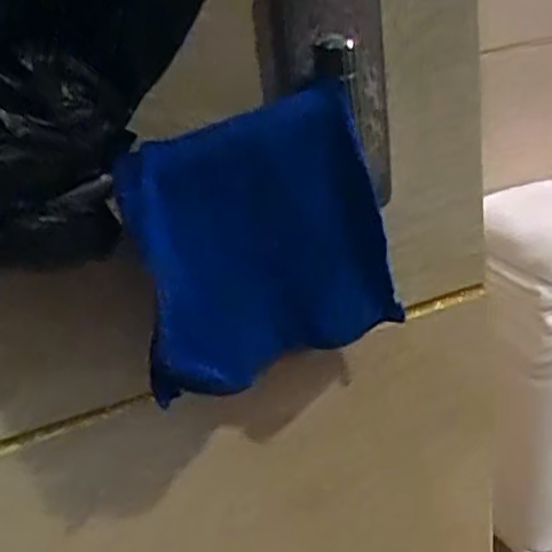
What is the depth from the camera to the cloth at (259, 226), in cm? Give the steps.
Edge pixels: (176, 137), (249, 386)
Physical size across the view ≈ 11.6 cm
Size in pixels = √((249 − 176)² + (386 − 137)²) = 259 px
Focal length ≈ 760 px
Depth = focal length × physical size / size in pixels = 760 × 11.6 / 259 = 34.0 cm
